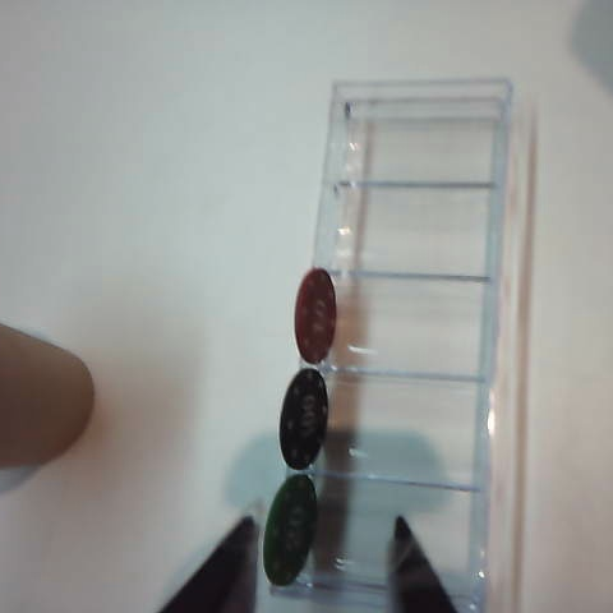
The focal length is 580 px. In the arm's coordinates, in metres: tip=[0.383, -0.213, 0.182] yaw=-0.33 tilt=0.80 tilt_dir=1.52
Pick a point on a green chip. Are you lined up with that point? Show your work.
Green chip: pixel (291, 545)
Where the gripper would land, going straight down: (448, 495)
Error right in the image: about -0.052 m
Error up in the image: about -0.018 m
Image right, in the arm's axes = (cos(yaw), sin(yaw)) = (cos(-0.33), sin(-0.33)) = (0.946, -0.324)
Image up, in the arm's axes = (-sin(yaw), cos(yaw)) = (0.324, 0.946)
Move = error right * image right + error up * image up = -0.052 * (0.946, -0.324) + (-0.018) * (0.324, 0.946) = (-0.055, 0.000) m
Target = tip + move = (0.383, -0.213) + (-0.055, 0.000) = (0.328, -0.213) m
Distance to move = sqrt((-0.055)^2 + 0.000^2) = 0.055 m
Lined up (within 0.02 m)? 0.055 >= 0.02, so no
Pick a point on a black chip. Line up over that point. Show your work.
Black chip: pixel (303, 416)
Where the gripper would land, going straight down: (448, 495)
Error right in the image: about -0.050 m
Error up in the image: about 0.027 m
Image right, in the arm's axes = (cos(yaw), sin(yaw)) = (cos(-0.33), sin(-0.33)) = (0.946, -0.324)
Image up, in the arm's axes = (-sin(yaw), cos(yaw)) = (0.324, 0.946)
Move = error right * image right + error up * image up = -0.050 * (0.946, -0.324) + 0.027 * (0.324, 0.946) = (-0.039, 0.042) m
Target = tip + move = (0.383, -0.213) + (-0.039, 0.042) = (0.344, -0.171) m
Distance to move = sqrt((-0.039)^2 + 0.042^2) = 0.057 m
Lined up already (within 0.02 m)? 0.057 >= 0.02, so no
